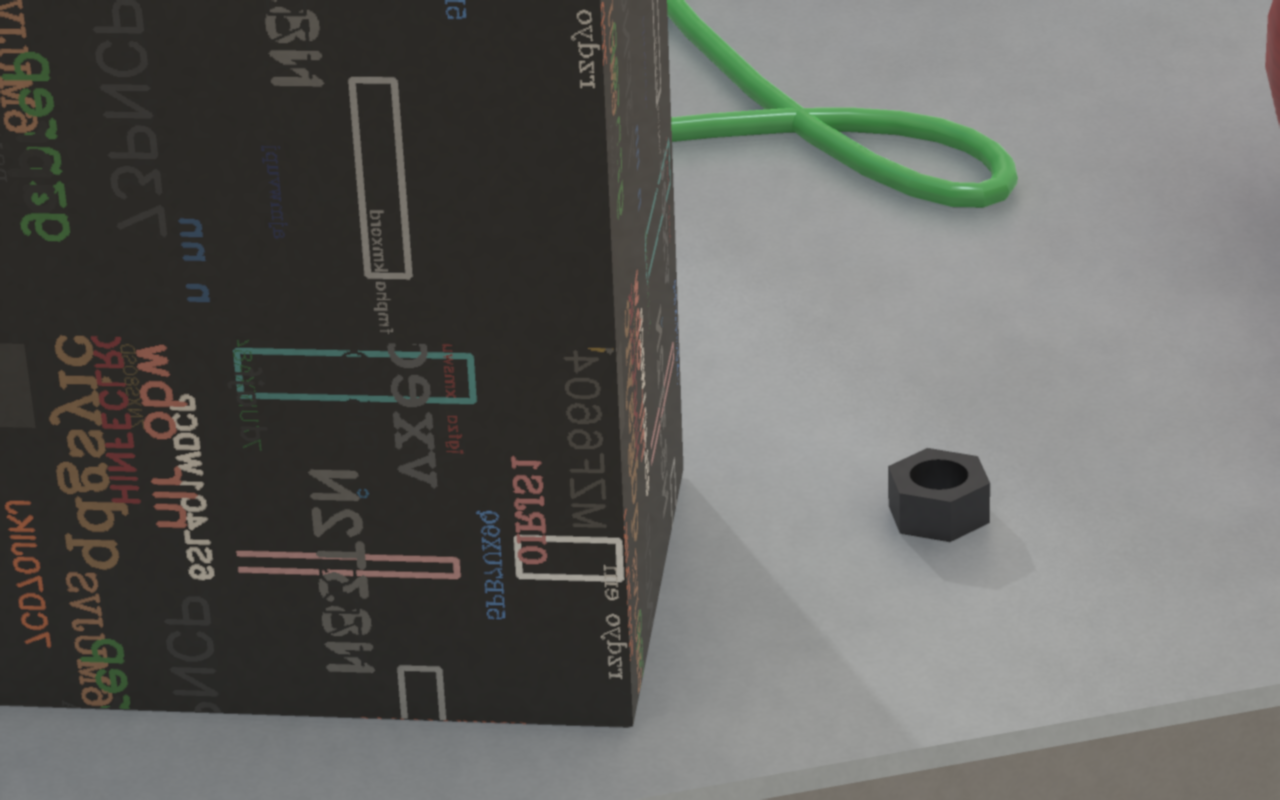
**Question:** Camera-to-nut near (939,494) range?
**Answer:** It's 50.8 centimeters away.

**Question:** How far is pixel (463,686) from where the picture was taken?
**Answer:** The camera is 47.3 centimeters from pixel (463,686).

**Question:** In three-dimensional space, how far apart are the nut near (939,494) and pixel (286,97)?
**Answer:** Roughly 12.1 centimeters in a straight line.

**Question:** From where this photo was taken, how far away is pixel (602,267)?
**Answer:** Around 44.0 centimeters.

